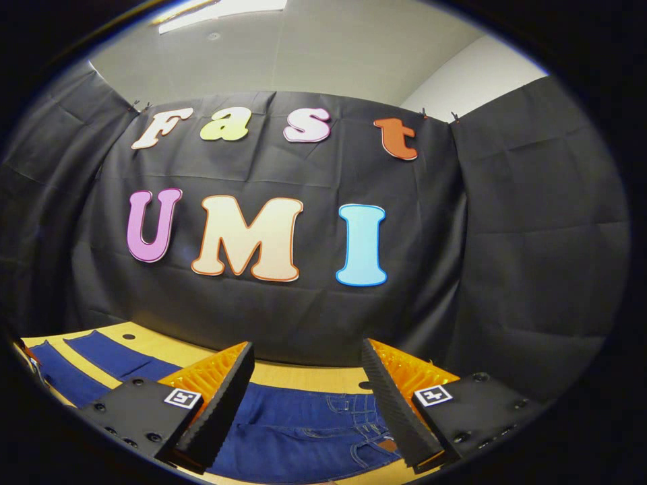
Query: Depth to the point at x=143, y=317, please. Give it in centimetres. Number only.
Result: 53.6
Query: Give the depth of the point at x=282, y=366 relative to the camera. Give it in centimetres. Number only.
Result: 58.3
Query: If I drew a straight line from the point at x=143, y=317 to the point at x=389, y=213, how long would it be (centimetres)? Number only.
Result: 97.6
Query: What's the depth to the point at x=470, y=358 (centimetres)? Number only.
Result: 53.4
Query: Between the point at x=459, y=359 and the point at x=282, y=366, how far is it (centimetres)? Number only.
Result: 66.3
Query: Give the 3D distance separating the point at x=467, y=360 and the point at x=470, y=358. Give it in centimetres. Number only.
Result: 1.9
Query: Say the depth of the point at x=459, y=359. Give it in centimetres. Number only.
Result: 58.3
